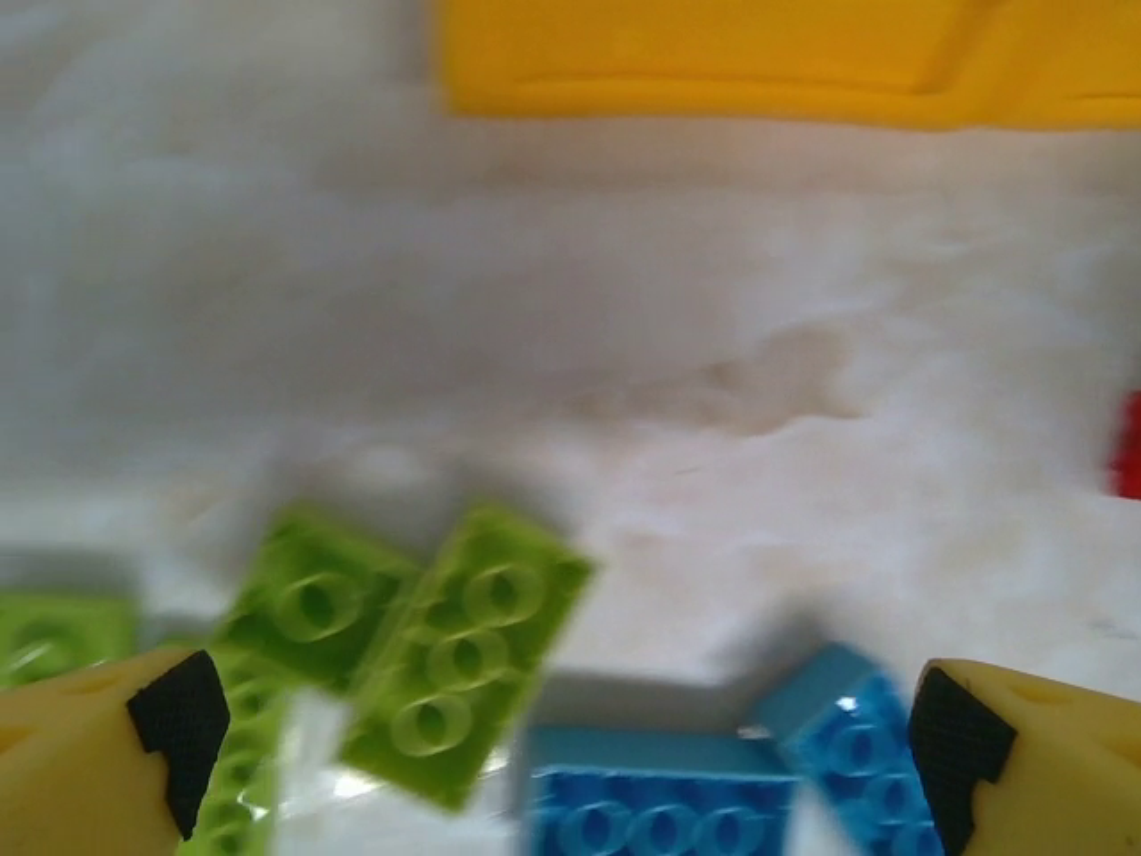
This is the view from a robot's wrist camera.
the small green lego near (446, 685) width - 0.03 m
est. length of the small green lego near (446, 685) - 0.06 m
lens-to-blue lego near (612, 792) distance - 0.16 m
